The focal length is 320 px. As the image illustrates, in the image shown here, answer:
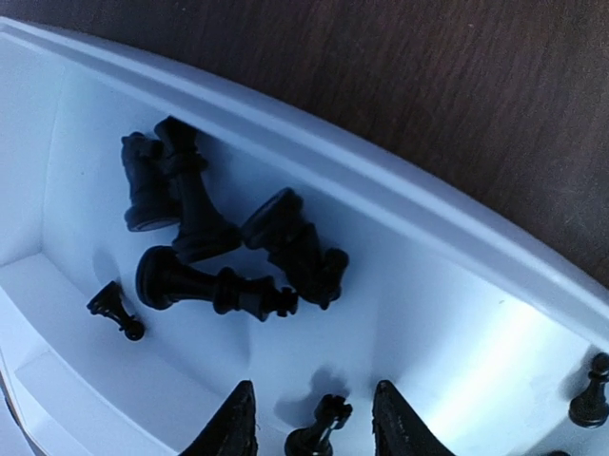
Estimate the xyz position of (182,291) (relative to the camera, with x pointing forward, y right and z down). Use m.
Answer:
(0.086, -0.036, 0.019)

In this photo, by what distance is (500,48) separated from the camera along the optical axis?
64 millimetres

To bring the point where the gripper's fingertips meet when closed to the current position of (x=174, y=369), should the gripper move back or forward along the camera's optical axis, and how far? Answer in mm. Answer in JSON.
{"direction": "forward", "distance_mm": 20}

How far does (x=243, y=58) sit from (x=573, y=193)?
9.9cm

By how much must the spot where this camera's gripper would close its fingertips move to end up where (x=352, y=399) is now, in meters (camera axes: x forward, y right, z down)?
(0.004, 0.013, 0.003)

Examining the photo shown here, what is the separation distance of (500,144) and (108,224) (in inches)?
5.08

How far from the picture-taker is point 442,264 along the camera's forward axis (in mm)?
78

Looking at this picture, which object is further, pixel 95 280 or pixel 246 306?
pixel 95 280

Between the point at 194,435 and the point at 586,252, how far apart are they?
13.8cm

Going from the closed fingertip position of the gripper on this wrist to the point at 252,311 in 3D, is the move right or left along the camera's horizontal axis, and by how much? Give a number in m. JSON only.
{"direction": "left", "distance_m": 0.017}

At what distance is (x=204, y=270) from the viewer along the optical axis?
93 millimetres

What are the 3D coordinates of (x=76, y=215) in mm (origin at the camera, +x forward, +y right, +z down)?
(108, -95, -4)

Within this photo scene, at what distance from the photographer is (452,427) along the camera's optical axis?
0.294 ft

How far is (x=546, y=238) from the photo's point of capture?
0.235ft

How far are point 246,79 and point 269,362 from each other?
0.088 m

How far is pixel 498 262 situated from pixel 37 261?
6.92 inches

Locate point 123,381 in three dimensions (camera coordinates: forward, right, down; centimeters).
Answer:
(9.5, -6.8, 5.7)

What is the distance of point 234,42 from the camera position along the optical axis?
0.081 metres

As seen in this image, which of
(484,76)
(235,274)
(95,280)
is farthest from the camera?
(95,280)

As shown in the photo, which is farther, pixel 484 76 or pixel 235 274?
pixel 235 274

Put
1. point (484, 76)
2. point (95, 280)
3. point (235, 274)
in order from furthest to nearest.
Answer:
point (95, 280) > point (235, 274) > point (484, 76)

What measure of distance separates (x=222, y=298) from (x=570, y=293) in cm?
7.9

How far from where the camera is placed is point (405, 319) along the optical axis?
0.277 ft

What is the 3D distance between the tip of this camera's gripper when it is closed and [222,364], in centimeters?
3.6

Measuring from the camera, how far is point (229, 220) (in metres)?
0.090

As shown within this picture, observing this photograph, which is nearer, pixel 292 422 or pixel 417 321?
pixel 417 321

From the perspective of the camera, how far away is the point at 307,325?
9.3cm
